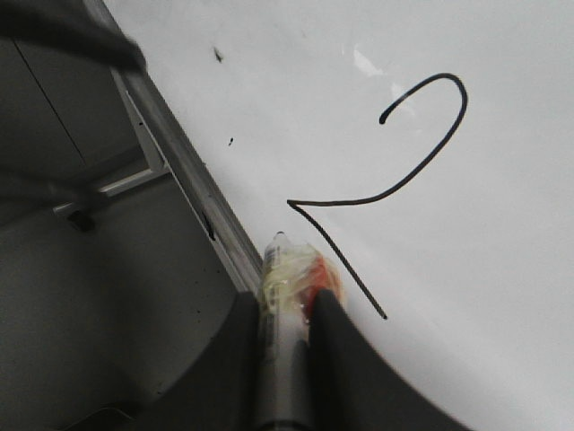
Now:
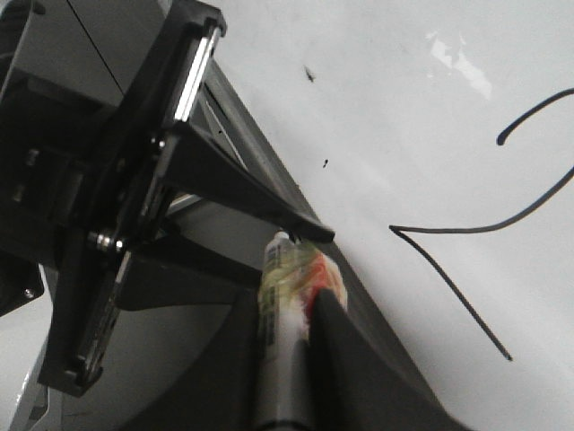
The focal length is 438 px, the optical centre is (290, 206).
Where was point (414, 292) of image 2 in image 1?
hidden
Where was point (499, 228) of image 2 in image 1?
[379, 199]
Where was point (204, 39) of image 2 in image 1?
moved
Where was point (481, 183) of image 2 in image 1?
[365, 159]
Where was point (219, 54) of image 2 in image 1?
[130, 30]
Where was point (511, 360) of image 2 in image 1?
[386, 319]
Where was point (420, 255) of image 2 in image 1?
[312, 227]
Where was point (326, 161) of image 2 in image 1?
[232, 139]
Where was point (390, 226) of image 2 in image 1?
[288, 201]
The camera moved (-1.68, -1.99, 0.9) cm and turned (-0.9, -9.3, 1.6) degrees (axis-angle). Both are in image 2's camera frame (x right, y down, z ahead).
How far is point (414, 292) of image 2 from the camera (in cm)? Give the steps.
In image 1: hidden, so can't triangulate
Estimated depth ≈ 24.8 cm
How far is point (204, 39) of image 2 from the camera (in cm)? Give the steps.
In image 1: it moved, so can't triangulate
Estimated depth ≈ 17.2 cm
